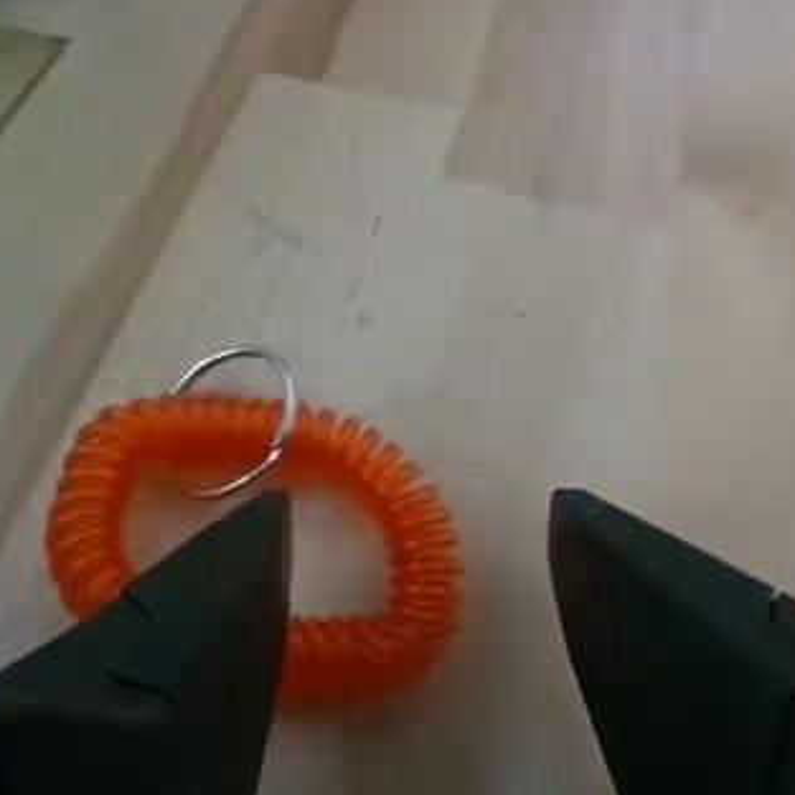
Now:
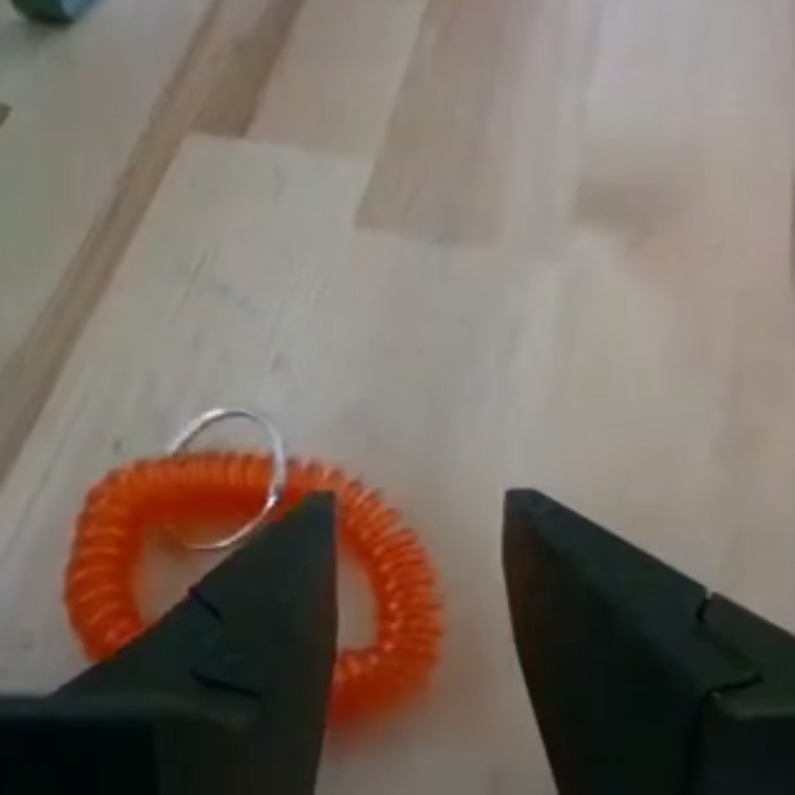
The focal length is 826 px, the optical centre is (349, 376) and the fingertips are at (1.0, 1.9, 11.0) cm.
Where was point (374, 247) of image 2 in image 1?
[462, 200]
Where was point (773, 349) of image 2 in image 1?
out of view
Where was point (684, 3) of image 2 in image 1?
out of view
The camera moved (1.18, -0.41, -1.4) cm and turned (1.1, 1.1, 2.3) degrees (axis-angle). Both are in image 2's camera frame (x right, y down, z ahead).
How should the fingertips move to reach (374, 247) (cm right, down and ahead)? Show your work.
Same point in image 1: (462, 200)
Lens distortion: small
With the camera's turn undone = (462, 200) rotated by (-1.1, -1.1, -2.3) degrees = (439, 213)
Parallax in x = 439 - 374 = 65 px
Pixels from centre = 439 - 349 = 90 px
Depth = (focal length * move right - pixels from centre * move ahead) / parallax = (826 * 1.18 - 90 * (-1.4)) / 65 = (974.68 - (-126)) / 65 = 1100.68 / 65 = 16.9 cm
Right of the camera = (x - centre x) * depth / focal length = (374 - 349) * 16.9 / 826 = 0.5 cm
Down from the camera = (y - centre y) * depth / focal length = (247 - 376) * 16.9 / 826 = -2.6 cm
Offset = (right, down, depth) - fingertips = (0.5, -2.6, 16.9) - (1.0, 1.9, 11.0) = (-0.5, -4.5, 5.9) cm
Between the fingers? no
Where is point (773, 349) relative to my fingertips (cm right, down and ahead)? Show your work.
Same point in image 1: out of view, so can't triangulate
Depth ≈ 15.2 cm
Right of the camera = (x - centre x) * depth / focal length = (773 - 349) * 15.2 / 826 = 7.8 cm
Down from the camera = (y - centre y) * depth / focal length = (349 - 376) * 15.2 / 826 = -0.5 cm
Offset = (right, down, depth) - fingertips = (7.8, -0.5, 15.2) - (1.0, 1.9, 11.0) = (6.8, -2.4, 4.2) cm
Between the fingers? no
